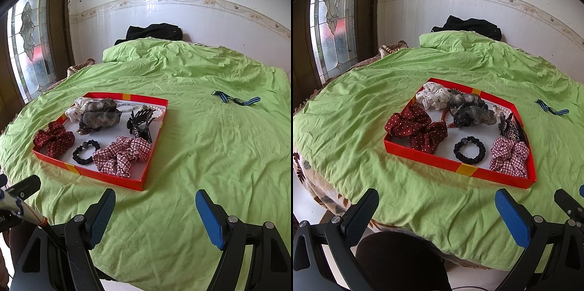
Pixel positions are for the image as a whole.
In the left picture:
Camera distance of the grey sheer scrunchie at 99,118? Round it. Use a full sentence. The grey sheer scrunchie at 99,118 appears at a camera distance of 26 centimeters.
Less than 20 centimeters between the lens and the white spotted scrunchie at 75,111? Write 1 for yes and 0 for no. 0
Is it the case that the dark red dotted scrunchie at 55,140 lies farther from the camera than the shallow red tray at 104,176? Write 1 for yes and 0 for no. 1
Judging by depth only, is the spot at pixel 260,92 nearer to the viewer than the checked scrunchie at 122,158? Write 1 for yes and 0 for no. 0
